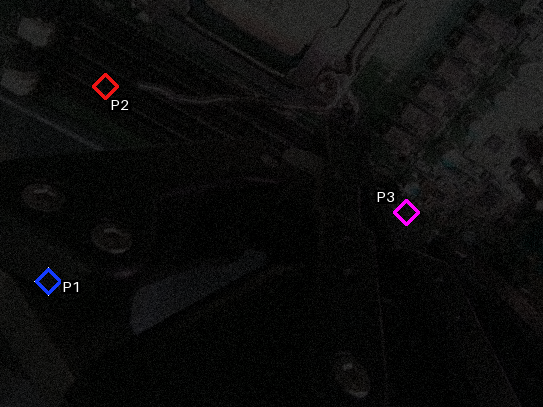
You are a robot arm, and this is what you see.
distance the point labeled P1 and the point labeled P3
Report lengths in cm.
Best guess: 9 cm.
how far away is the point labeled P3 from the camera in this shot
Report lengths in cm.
I'd say 12 cm.
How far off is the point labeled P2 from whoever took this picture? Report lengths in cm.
I'd estimate 18 cm.
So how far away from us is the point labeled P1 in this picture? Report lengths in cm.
Close to 7 cm.
